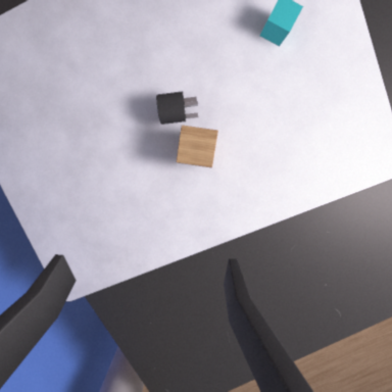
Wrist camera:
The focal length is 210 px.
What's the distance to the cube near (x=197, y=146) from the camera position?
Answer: 10.6in
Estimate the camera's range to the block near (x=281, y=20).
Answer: 10.5in
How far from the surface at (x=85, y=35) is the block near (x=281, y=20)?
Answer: 10.5in
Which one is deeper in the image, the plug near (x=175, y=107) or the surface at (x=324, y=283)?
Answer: The surface at (x=324, y=283)
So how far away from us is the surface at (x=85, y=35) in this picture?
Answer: 11.4in
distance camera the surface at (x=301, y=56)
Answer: 11.9in
